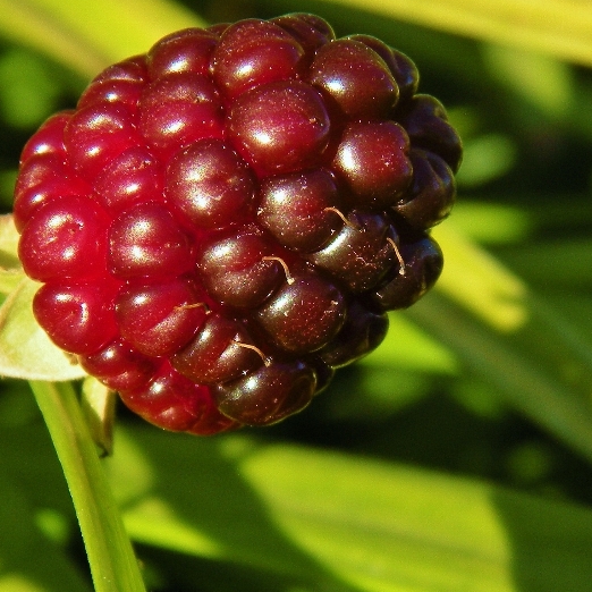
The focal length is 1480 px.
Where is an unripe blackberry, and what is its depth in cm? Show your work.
Pixel: (235, 218)
Edge pixels: (48, 333), (425, 95)
Span in pixels = √((425 − 48)² + (333 − 95)²) = 446 px
True span ≈ 1.9 cm
Distance from the camera = focal length × true span ÷ span in pixels = 1480 × 1.9 ÷ 446 = 6.3 cm
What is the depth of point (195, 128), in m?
0.063
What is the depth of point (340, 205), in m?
0.063
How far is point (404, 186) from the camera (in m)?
0.063
